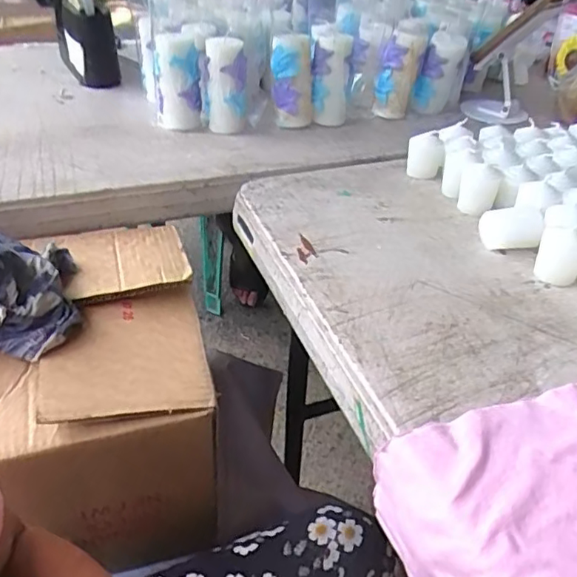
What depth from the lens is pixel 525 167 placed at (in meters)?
0.60

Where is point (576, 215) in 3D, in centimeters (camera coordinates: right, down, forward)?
(25.1, -6.3, 50.3)

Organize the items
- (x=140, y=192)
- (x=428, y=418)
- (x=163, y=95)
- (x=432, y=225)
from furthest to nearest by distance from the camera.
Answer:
(x=163, y=95), (x=140, y=192), (x=432, y=225), (x=428, y=418)

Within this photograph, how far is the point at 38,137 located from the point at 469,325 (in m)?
0.60

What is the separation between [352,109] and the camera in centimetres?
89.4

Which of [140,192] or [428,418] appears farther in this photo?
[140,192]

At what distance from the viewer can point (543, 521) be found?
0.31m

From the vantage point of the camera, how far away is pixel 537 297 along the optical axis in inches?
18.95

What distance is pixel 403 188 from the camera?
65.7 cm

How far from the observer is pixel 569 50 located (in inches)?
34.78

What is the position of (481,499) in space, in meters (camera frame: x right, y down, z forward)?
(0.107, 0.117, 0.320)

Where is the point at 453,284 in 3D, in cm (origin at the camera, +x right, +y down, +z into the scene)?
(14.2, -0.3, 49.4)

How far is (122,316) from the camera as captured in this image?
0.52m

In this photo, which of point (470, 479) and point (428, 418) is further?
point (428, 418)

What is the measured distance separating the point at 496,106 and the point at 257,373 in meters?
0.54

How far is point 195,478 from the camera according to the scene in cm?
50.4

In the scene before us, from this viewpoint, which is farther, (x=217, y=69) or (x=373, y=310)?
(x=217, y=69)

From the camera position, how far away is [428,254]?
530mm

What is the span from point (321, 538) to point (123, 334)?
9.27 inches

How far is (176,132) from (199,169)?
12.1cm

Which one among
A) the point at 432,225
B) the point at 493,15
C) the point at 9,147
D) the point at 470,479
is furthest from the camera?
the point at 493,15

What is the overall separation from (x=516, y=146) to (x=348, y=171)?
193 mm

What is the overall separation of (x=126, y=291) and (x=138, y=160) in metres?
0.24
